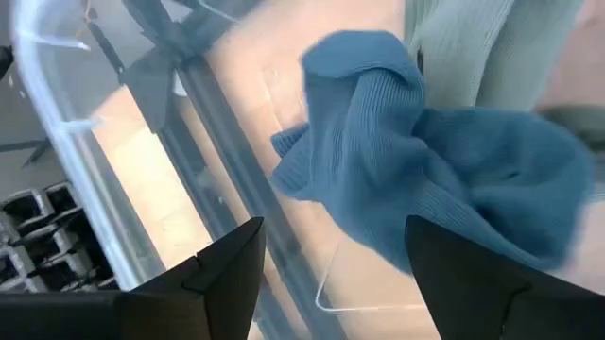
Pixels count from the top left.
Input: From the gripper's perspective, how far above or below its aim is the teal-blue cloth at pixel [479, 169] in centimeters? Round it. Say it as you would aloud.
Output: Up by two centimetres.
Input: Tell me the sideways offset of the teal-blue cloth at pixel [479, 169] relative to the end effector. In centimeters, please. Round it. Say it as you would aloud.
Output: Right by six centimetres.
